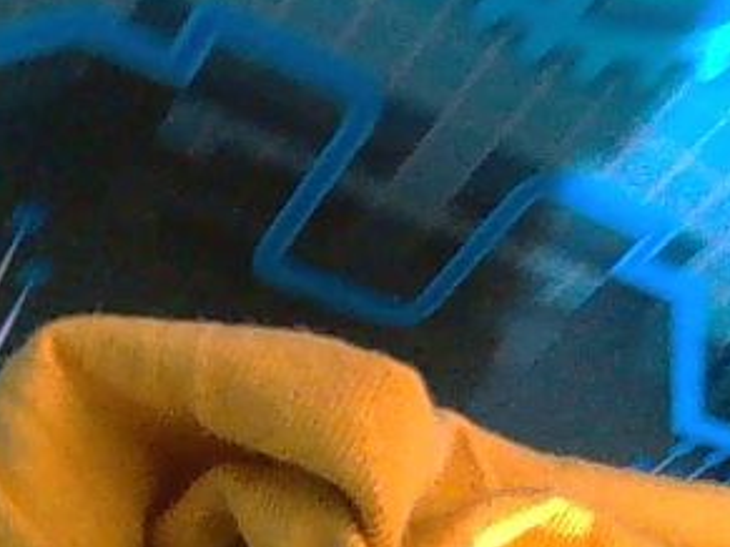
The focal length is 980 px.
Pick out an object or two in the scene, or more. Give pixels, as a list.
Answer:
- shirt (259, 447)

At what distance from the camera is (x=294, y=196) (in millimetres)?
566

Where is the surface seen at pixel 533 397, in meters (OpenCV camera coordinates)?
(0.122, 0.091, 0.723)

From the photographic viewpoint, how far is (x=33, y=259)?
0.573 m

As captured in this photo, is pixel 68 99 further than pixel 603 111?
No

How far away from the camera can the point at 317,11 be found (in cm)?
48.7

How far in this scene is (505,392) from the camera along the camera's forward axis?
71.7 centimetres

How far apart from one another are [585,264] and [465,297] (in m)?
0.080

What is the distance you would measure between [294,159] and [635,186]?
210 millimetres

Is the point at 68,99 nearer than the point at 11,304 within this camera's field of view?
Yes

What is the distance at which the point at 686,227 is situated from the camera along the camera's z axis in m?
0.624

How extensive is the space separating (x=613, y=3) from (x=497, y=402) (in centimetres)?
32.0

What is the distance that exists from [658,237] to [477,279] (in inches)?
4.63

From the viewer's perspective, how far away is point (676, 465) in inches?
31.81

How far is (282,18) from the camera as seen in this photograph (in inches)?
19.19

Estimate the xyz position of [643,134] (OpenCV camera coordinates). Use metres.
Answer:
(0.161, -0.081, 0.568)

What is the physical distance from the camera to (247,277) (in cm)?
60.5
